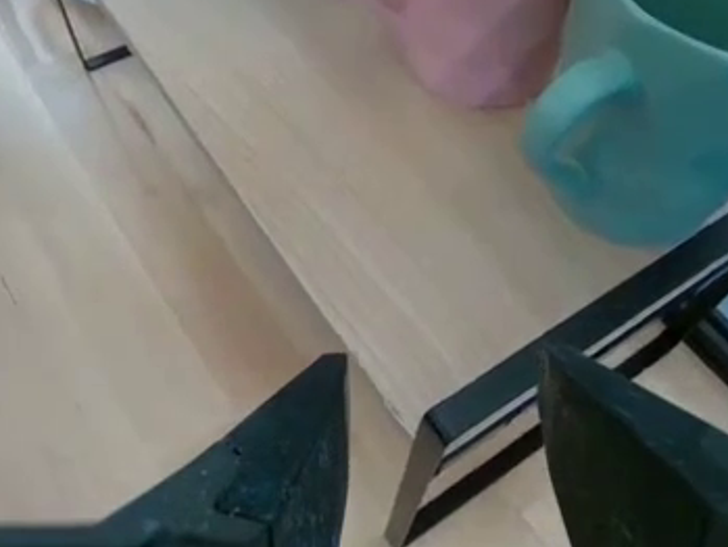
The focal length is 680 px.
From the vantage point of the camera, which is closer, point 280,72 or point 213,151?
point 213,151

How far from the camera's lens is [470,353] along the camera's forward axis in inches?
9.08

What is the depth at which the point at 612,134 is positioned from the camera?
0.211 meters

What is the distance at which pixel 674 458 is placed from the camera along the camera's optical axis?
6.9 centimetres

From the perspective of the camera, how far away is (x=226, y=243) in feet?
1.407

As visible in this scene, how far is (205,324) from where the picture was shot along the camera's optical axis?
1.306 ft

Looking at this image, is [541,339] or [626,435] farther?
[541,339]

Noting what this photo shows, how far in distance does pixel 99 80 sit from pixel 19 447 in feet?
0.893

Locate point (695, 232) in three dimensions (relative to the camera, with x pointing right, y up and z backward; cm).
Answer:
(11.0, 1.4, -22.4)

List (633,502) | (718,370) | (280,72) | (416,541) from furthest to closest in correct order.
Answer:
1. (718,370)
2. (416,541)
3. (280,72)
4. (633,502)

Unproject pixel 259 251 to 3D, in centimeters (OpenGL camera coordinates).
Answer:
(-6.5, 1.4, -42.6)

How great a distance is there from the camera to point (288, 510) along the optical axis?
0.210ft

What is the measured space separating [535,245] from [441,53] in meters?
0.086

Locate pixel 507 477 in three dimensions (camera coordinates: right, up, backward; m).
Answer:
(0.076, -0.107, -0.358)

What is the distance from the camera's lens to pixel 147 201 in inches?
17.45

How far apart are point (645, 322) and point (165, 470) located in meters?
0.247

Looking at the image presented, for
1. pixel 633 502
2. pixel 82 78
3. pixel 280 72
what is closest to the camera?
pixel 633 502

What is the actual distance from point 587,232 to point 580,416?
0.598 ft

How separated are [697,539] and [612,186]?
183mm

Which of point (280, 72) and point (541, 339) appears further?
point (280, 72)

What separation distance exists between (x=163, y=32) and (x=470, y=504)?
27.4 centimetres

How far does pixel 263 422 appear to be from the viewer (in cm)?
8.0

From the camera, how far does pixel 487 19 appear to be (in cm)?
24.6
